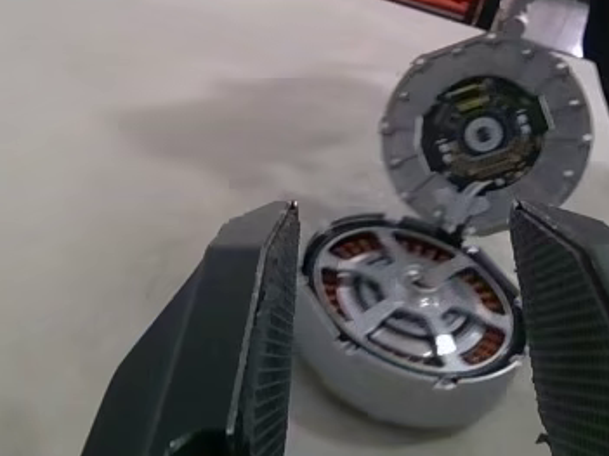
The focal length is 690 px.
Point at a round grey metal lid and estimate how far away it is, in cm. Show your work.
Location: (484, 127)
Edge pixels: (388, 167), (585, 102)
Apparent size = √((585 - 388)² + (167 - 102)²) = 207 px
Physical size ≈ 8.1 cm
Depth = focal length · physical size / apparent size = 690 · 8.1 / 207 = 27.0 cm
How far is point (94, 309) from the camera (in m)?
0.251
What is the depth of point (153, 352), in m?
0.068
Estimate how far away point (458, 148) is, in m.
0.275
